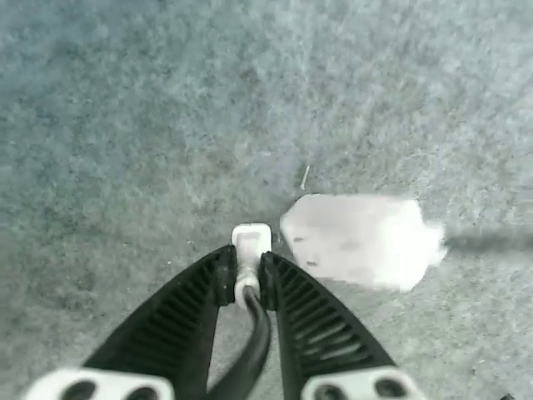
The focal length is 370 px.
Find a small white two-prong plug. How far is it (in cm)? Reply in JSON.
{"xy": [249, 240], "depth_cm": 15.5}
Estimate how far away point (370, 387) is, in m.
0.073
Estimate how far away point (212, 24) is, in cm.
12.9
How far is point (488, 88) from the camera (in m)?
0.151
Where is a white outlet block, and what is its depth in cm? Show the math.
Location: (357, 240)
Edge pixels: (281, 233), (445, 247)
Size in pixels = √((445 − 281)² + (247 − 233)²) = 165 px
Actual size ≈ 7.9 cm
Depth = focal length × actual size ÷ size in pixels = 370 × 7.9 ÷ 165 = 17.7 cm
